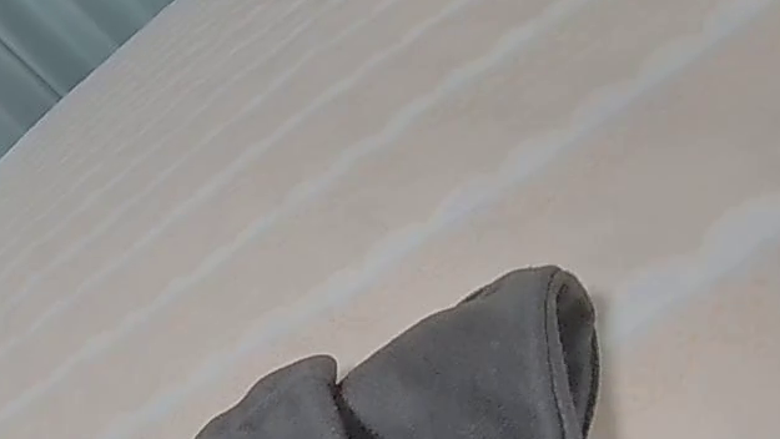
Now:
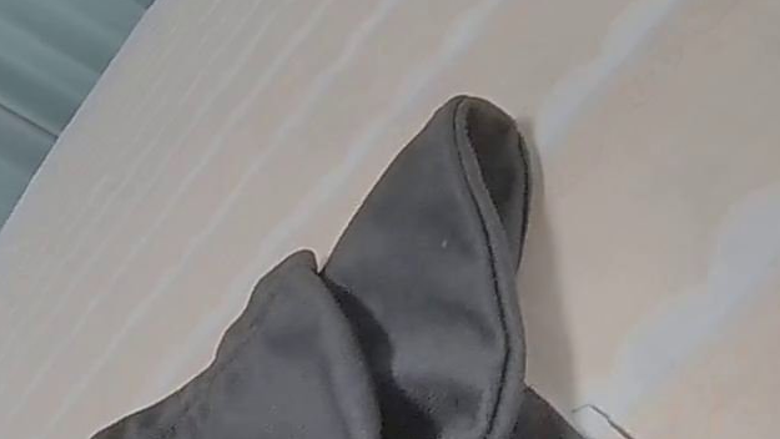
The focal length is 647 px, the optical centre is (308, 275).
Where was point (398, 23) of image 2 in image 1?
[458, 115]
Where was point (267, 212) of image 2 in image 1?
[265, 286]
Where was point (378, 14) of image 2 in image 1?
[436, 95]
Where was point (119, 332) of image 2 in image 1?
[72, 358]
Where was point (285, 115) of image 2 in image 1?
[305, 176]
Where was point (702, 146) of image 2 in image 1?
out of view
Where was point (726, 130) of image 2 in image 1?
out of view
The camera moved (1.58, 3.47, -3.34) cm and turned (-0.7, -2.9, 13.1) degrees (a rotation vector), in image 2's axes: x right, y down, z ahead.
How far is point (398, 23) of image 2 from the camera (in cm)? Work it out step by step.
In image 1: (458, 115)
Lens distortion: too large to triangulate
Depth by eye ≈ 28.7 cm
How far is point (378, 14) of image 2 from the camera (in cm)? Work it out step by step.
In image 1: (436, 95)
Lens distortion: too large to triangulate
Depth by eye ≈ 31.1 cm
